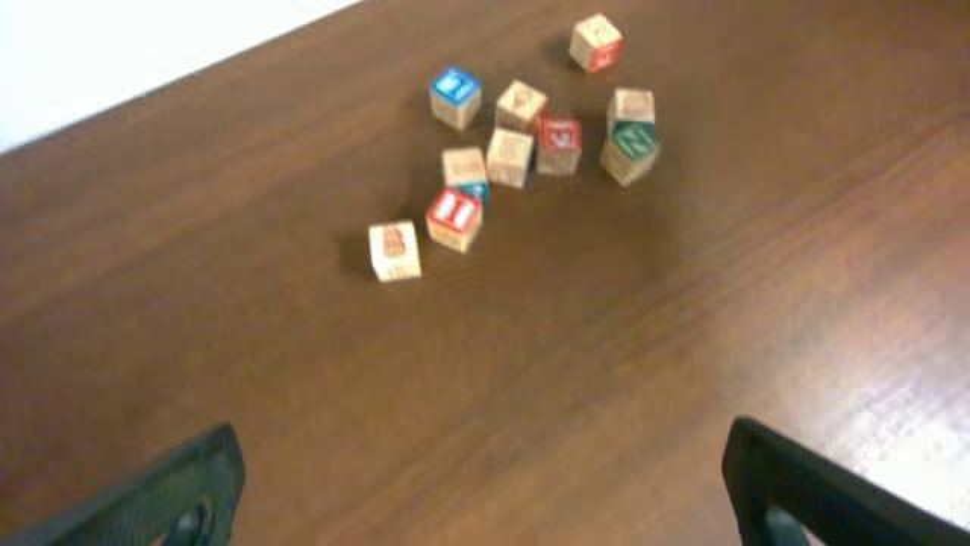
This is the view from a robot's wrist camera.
Determine whether the tan block @ column 393, row 249 is within 120 millimeters of the end-effector fingertips. Answer: No.
How far does the TCP still need to travel forward to reach the level of the red block @ column 453, row 216 in mm? Reply in plain English. Answer: Only counting the approach direction, the red block @ column 453, row 216 is forward of the fingertip plane by 260 millimeters.
From the jaws, how far left or right is the red block @ column 453, row 216 in mm? Reply in plain English. Answer: The TCP must translate sideways to align with the red block @ column 453, row 216, by 23 millimeters left.
